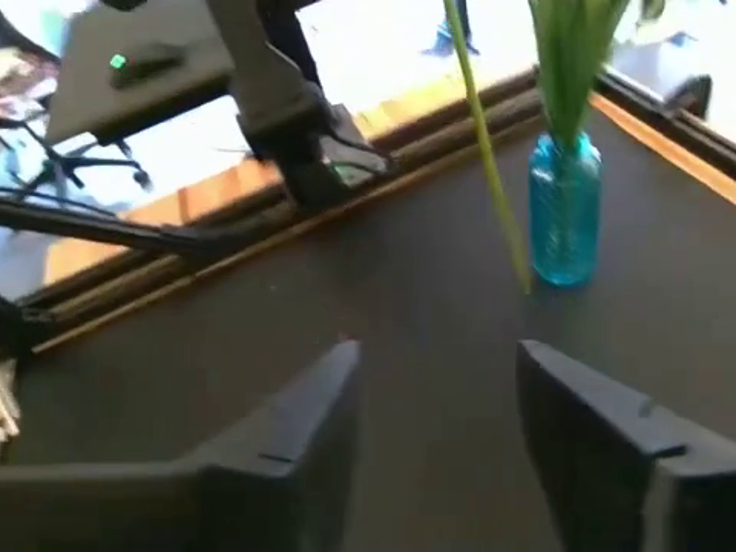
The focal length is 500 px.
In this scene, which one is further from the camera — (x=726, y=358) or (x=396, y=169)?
(x=396, y=169)

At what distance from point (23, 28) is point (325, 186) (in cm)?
216.0

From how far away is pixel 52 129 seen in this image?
0.789 m

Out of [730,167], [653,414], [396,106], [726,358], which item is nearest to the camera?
[653,414]

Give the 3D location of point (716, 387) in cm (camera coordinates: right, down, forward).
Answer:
(24.8, 7.9, 33.5)

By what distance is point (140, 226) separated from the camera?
1.739ft

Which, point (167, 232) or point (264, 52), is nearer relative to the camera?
point (264, 52)

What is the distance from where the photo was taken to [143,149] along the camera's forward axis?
2.530m

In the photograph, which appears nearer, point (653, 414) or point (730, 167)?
point (653, 414)

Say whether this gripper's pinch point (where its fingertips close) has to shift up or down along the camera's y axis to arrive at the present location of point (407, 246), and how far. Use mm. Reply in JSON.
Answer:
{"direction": "up", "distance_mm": 49}

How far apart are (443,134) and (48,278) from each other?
50.3 cm

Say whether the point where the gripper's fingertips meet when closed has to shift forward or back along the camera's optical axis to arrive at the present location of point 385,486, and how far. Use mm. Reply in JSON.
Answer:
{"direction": "forward", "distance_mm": 250}

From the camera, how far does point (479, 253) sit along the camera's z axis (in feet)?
1.561

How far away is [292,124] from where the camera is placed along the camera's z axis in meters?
0.491

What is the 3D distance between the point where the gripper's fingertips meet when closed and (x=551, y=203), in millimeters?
297

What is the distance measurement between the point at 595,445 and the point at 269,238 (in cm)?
52.7

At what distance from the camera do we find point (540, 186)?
36.8cm

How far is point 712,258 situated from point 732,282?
2.8 cm

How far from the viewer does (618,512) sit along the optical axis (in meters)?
0.066

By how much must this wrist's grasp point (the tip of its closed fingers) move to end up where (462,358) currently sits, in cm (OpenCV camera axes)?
(6.1, 4.9, 30.1)

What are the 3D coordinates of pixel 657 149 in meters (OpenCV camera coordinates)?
(0.303, -0.133, 0.499)

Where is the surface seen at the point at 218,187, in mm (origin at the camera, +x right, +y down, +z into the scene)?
(-197, -117, 674)

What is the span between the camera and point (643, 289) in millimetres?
400

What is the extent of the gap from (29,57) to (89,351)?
1.953 m

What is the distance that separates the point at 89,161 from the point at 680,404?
2710 millimetres

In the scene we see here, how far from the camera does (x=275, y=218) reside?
57.0 centimetres

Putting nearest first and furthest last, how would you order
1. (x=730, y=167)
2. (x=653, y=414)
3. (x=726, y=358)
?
(x=653, y=414)
(x=726, y=358)
(x=730, y=167)
